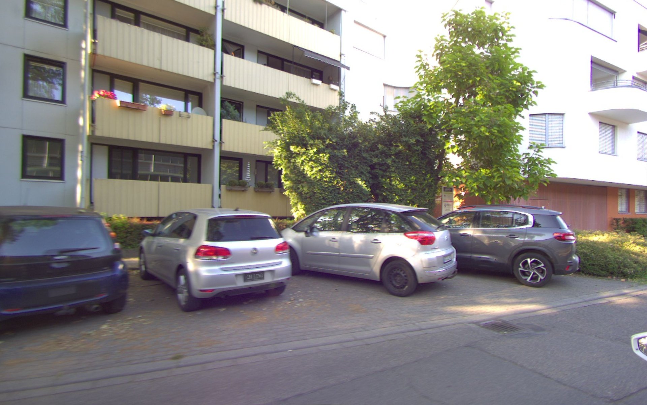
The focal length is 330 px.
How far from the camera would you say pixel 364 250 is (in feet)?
21.3

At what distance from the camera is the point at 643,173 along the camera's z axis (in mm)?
19653

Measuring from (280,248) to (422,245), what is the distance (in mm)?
2502

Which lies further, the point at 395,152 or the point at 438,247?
the point at 395,152

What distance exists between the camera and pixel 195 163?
15.6 m

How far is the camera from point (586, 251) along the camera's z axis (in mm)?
8412

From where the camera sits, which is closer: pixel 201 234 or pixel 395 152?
pixel 201 234

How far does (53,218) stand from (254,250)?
2.95m

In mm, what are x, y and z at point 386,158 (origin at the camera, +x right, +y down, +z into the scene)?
(2252, -1669, 12478)

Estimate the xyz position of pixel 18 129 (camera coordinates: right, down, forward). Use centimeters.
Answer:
(-1082, -255, 1167)

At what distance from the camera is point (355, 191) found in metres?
12.1

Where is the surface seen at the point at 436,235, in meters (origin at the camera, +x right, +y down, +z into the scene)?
(2.07, 0.55, 6.22)

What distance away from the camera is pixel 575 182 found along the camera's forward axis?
62.6 ft

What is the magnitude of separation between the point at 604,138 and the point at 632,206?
848 cm

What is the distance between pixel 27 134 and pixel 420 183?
15821mm

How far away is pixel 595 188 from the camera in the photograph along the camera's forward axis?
66.3ft

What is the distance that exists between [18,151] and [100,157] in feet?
7.85

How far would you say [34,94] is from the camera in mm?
11911

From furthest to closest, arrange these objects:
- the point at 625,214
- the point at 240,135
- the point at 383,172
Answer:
the point at 625,214
the point at 240,135
the point at 383,172

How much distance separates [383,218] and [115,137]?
12.3 m

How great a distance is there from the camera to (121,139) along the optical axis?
44.6ft

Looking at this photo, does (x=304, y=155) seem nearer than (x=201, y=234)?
No

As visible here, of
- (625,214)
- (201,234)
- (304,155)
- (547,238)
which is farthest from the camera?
(625,214)
